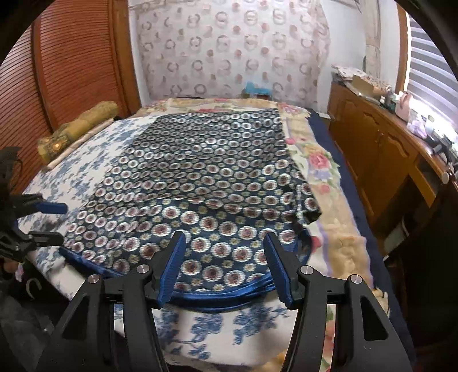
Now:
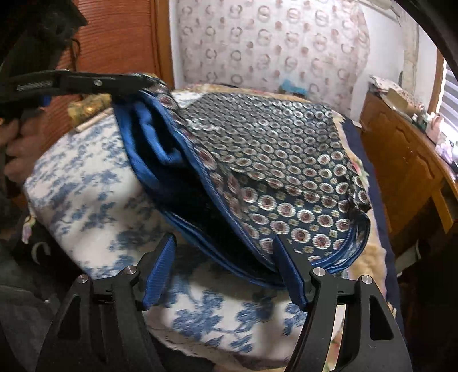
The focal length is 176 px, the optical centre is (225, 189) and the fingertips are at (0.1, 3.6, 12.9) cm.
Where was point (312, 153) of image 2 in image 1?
[258, 165]
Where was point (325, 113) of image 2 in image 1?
[273, 119]
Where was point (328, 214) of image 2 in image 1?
[270, 227]
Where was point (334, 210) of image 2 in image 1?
[278, 222]
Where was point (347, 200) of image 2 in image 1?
[292, 210]
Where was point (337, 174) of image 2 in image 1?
[281, 184]
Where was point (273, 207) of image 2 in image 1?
[215, 227]
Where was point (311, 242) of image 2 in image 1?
[252, 259]
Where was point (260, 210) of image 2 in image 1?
[203, 231]
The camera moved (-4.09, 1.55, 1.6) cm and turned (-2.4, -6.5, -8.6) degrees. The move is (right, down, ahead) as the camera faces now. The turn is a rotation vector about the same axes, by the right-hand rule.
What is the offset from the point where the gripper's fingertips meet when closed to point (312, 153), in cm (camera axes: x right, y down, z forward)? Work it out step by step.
Same point in image 1: (258, 165)
Lens distortion: too large to triangulate
Depth by eye ≈ 20.4 cm
Right of the camera ≈ 11.3 cm
Down from the camera ≈ -4.6 cm
Offset = (right, down, depth) - fingertips = (11.3, -4.6, 20.4) - (0.1, 3.6, 12.9) = (11.2, -8.2, 7.5) cm
Between the fingers? no
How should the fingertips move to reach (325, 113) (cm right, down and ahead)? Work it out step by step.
Same point in image 1: (273, 119)
Lens distortion: too large to triangulate
Depth by eye ≈ 24.8 cm
Right of the camera ≈ 17.3 cm
Down from the camera ≈ -13.2 cm
Offset = (right, down, depth) - fingertips = (17.3, -13.2, 24.8) - (0.1, 3.6, 12.9) = (17.2, -16.8, 11.9) cm
Between the fingers? no
